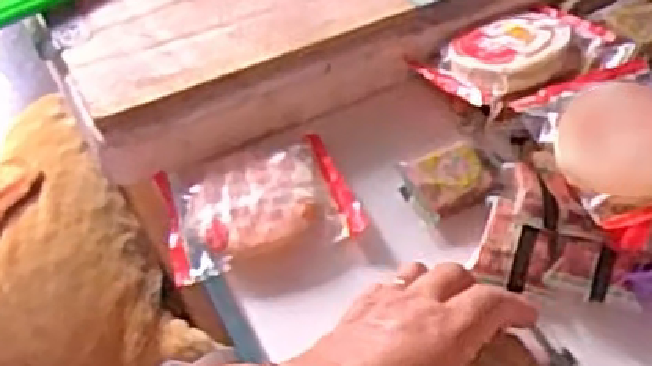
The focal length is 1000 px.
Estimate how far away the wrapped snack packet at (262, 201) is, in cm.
59.7
